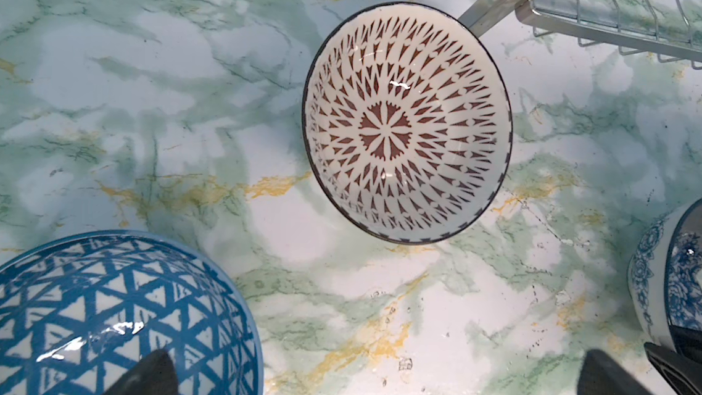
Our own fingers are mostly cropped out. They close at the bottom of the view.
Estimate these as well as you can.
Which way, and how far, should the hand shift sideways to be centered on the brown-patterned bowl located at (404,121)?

right by 0.022 m

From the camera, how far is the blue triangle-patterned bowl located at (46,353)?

0.182 m

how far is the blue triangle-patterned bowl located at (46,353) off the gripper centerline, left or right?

left by 0.142 m

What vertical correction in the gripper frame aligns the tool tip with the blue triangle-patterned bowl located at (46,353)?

down by 0.074 m

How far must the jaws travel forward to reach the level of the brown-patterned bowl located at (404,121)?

0.170 m

